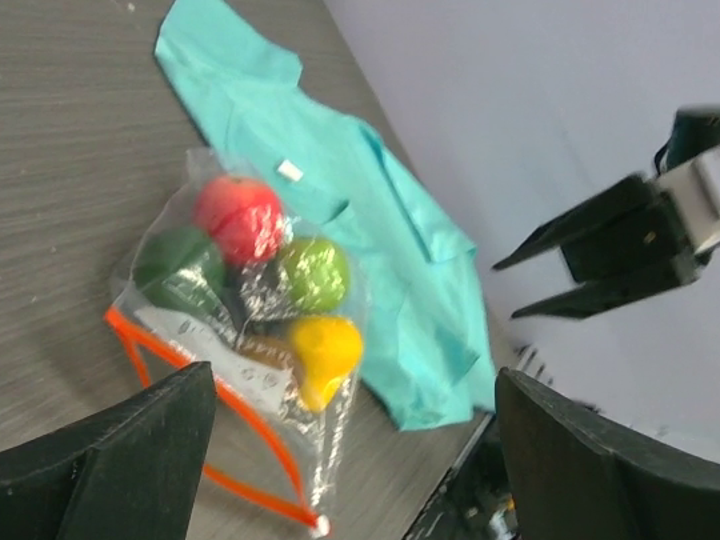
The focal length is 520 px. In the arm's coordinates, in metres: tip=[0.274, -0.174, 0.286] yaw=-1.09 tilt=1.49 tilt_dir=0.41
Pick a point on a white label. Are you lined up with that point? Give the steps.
White label: at (262, 384)
Spot straight below the gripper: (46, 516)
Error right in the image ≈ 0.106 m
Error up in the image ≈ 0.107 m
Image right, in the arm's axes = (cos(yaw), sin(yaw)) = (cos(-1.09), sin(-1.09)) = (0.462, -0.887)
Image up, in the arm's axes = (-sin(yaw), cos(yaw)) = (0.887, 0.462)
Move = error right · image right + error up · image up = 0.106 · (0.462, -0.887) + 0.107 · (0.887, 0.462) = (0.144, -0.045) m
New position = tip + move = (0.274, -0.174) + (0.144, -0.045) = (0.418, -0.219) m
Length of the move = √(0.144² + (-0.045)²) = 0.151 m
Lined up (within 0.02 m)? 0.151 ≥ 0.02, so no
